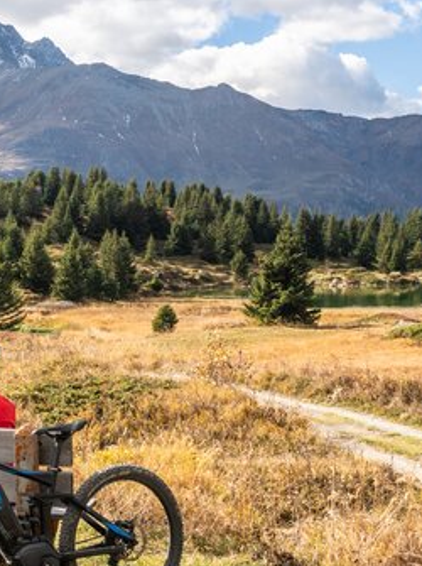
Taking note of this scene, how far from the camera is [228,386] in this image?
20497mm

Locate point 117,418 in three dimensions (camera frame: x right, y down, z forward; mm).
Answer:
(-2245, 3222, 15890)

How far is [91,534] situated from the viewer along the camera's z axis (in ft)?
19.8

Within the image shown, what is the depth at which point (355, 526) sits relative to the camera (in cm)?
798

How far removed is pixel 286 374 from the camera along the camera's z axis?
25.2 metres

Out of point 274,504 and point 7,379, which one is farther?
point 7,379

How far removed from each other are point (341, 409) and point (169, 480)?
41.0 feet

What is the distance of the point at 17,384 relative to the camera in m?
19.6

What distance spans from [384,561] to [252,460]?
5252 mm

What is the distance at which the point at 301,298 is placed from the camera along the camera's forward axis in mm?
55787

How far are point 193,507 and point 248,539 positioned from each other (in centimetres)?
89

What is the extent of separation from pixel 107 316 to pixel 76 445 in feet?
184

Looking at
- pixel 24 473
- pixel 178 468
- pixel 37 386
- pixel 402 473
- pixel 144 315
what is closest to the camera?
pixel 24 473

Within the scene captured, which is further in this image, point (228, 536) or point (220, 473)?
point (220, 473)

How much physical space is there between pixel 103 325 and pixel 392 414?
4453cm

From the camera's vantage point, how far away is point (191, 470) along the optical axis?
1059 cm

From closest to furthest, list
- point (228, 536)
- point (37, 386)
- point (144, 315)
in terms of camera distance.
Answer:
point (228, 536), point (37, 386), point (144, 315)

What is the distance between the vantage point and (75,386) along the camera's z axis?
61.6ft

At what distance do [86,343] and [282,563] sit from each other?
32374 millimetres

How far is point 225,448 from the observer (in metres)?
14.5

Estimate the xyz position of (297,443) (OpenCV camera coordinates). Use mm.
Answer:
(1870, 3527, 15121)

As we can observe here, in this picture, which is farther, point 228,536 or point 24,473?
point 228,536

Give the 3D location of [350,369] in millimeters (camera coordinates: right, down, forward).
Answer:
(5033, 3162, 25344)
